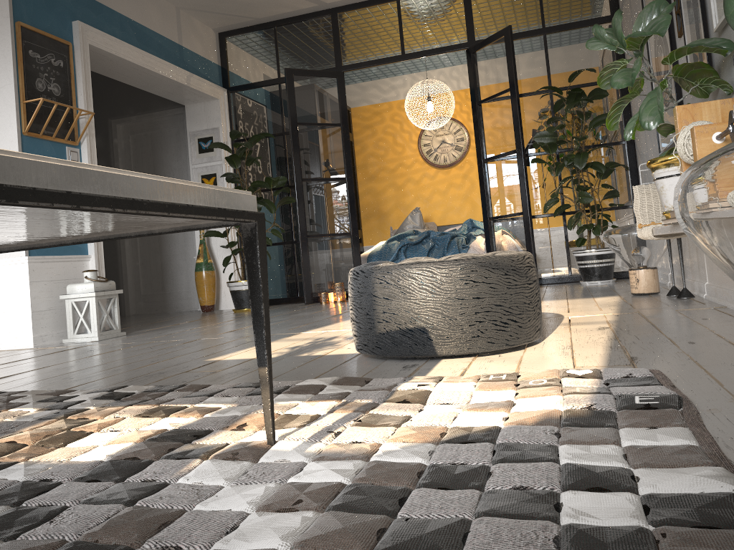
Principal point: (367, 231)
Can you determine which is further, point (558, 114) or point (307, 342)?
point (558, 114)

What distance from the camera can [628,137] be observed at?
8.62 ft

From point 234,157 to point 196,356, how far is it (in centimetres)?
354

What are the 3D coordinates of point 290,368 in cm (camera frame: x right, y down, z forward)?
(-27, 49, 227)

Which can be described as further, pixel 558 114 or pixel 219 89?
pixel 219 89

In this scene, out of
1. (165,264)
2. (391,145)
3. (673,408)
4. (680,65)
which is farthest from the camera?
(391,145)

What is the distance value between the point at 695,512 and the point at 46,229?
1047mm

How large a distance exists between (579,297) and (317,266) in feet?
9.06

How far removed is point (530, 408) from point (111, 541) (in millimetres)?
823

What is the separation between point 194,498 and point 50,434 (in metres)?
0.69

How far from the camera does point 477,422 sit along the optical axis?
1232mm

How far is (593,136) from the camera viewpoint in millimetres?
5767

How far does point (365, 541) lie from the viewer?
29.4 inches

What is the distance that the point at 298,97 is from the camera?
622cm

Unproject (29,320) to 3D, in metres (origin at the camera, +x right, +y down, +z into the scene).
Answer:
(-2.19, 0.58, 4.12)

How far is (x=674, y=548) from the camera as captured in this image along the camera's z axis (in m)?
0.67

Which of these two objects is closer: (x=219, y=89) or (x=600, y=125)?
(x=600, y=125)

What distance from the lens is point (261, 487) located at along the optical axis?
3.21 feet

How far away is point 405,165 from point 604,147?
3653 millimetres

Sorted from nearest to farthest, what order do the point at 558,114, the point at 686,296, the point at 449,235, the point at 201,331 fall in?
the point at 686,296 < the point at 201,331 < the point at 558,114 < the point at 449,235

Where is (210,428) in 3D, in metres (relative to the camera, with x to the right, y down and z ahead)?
(-0.35, 0.44, 1.40)

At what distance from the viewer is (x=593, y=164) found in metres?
5.27

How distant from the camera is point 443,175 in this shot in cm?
885
